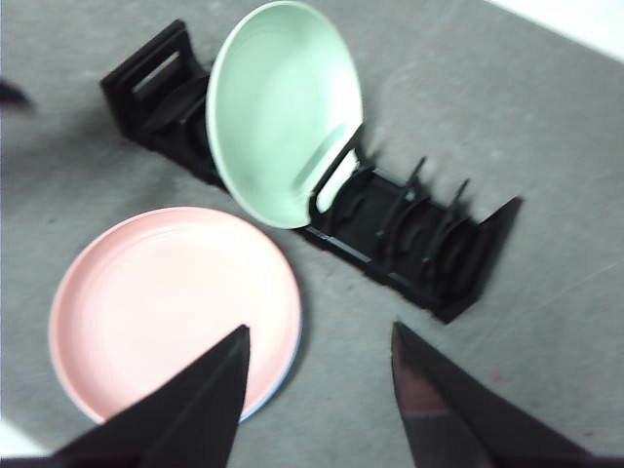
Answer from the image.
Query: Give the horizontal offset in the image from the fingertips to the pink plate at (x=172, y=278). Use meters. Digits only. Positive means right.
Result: -0.141
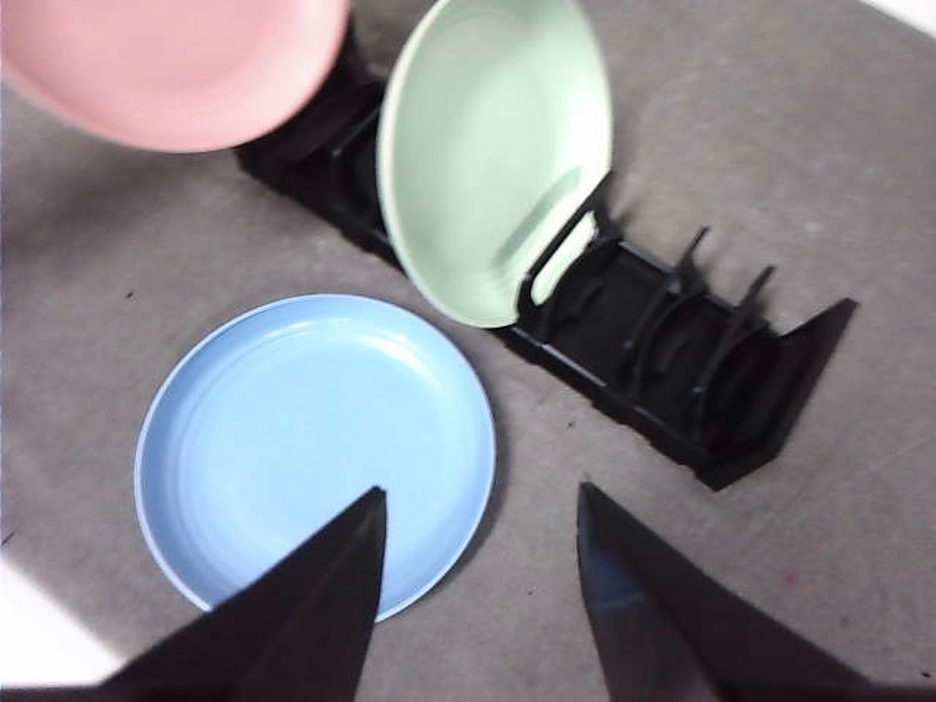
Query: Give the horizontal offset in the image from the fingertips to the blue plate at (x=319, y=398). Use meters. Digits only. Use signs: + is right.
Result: -0.101
